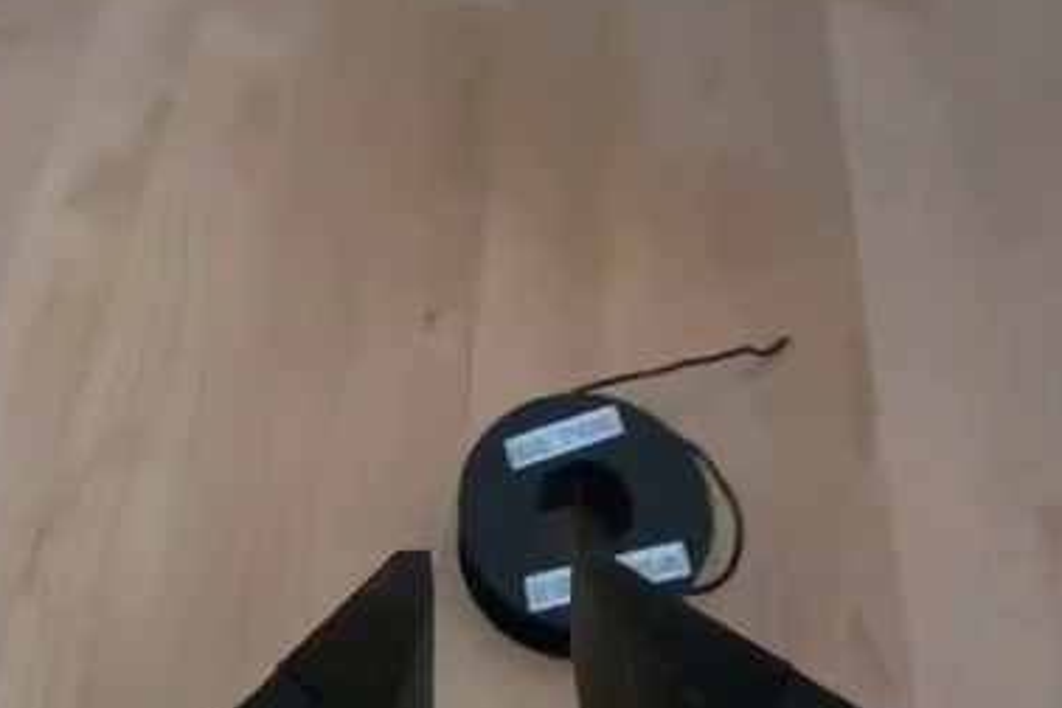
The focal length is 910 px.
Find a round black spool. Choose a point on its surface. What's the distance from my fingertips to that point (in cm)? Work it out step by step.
Where the fingertips would meet: at (503, 593), depth ≈ 11.0 cm
Round black spool: at (616, 493), depth ≈ 24.7 cm
Forward = object depth − fingertip depth = 24.7 − 11.0 = 13.7 cm
Right of the fingertips ≈ 4.3 cm
Down from the fingertips ≈ -0.3 cm
Distance = √(forward² + right² + down²) = √(13.7² + 4.3² + (-0.3)²) = 14.4 cm
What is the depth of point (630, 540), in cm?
23.9
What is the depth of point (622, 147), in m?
0.34
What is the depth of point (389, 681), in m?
0.07
